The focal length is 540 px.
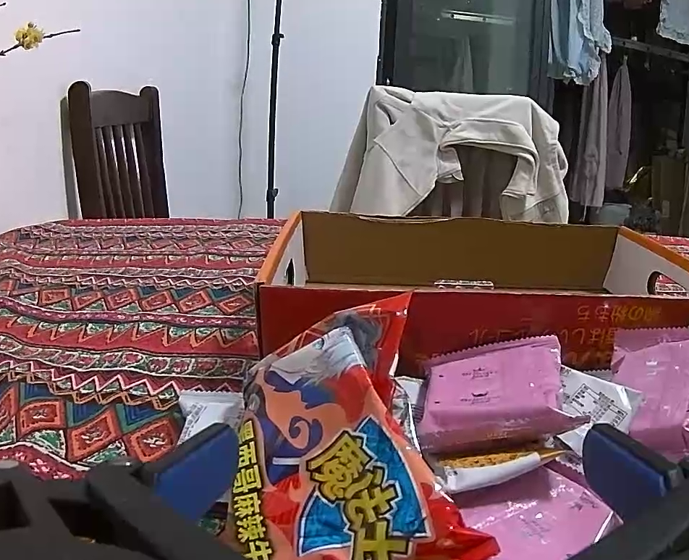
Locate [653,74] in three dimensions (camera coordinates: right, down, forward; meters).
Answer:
(2.127, -1.480, 3.155)

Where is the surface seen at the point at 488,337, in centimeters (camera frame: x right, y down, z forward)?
(7.4, 3.0, 27.3)

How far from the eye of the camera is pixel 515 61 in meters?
2.033

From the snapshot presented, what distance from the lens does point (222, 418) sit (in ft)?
0.832

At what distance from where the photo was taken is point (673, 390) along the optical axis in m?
0.229

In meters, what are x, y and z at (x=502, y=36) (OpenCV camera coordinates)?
(0.629, -1.015, 2.013)

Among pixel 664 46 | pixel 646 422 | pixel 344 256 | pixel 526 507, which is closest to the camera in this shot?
pixel 526 507

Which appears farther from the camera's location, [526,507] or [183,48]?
[183,48]

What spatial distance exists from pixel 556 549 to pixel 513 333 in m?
0.127

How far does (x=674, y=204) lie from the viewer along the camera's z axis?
3536mm

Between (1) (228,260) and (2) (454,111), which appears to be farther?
(2) (454,111)

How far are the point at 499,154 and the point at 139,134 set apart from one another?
0.857m

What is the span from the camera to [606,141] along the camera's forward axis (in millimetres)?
3003

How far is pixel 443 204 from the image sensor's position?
4.336 ft

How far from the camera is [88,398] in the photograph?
28.5 centimetres

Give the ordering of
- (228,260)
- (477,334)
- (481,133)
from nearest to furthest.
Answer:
(477,334) → (228,260) → (481,133)

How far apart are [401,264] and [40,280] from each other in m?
0.364

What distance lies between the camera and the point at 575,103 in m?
3.086

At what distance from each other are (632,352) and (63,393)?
1.085 ft

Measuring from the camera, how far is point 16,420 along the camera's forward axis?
249mm

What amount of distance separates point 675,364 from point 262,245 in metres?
0.474

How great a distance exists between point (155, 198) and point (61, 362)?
933 millimetres

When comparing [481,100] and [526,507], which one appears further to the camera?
[481,100]
